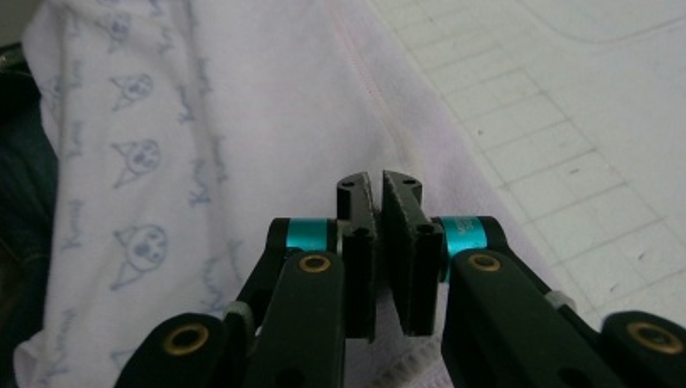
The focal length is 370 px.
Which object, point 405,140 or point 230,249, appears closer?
point 230,249

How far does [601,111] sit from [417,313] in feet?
0.53

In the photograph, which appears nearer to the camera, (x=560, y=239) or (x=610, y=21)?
(x=560, y=239)

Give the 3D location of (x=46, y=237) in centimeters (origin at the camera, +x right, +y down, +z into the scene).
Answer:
(-23.9, 3.5, 29.2)

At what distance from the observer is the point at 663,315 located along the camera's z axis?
0.451 feet

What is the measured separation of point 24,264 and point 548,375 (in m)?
0.35

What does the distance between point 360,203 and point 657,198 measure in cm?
14.4

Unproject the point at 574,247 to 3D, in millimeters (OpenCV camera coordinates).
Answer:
(94, 22, 151)

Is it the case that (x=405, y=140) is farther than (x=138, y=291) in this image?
Yes

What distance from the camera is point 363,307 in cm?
8.4

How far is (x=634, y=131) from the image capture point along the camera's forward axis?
17.5 cm

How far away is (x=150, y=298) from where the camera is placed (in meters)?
0.15

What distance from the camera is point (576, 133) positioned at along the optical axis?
0.18 metres

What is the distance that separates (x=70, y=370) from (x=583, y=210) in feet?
0.71

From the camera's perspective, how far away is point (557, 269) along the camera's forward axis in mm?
147

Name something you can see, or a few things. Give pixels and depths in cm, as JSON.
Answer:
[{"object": "garment", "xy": [234, 114], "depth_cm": 19.5}]

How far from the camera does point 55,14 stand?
25.8 cm

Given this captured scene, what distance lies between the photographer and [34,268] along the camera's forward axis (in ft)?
0.90
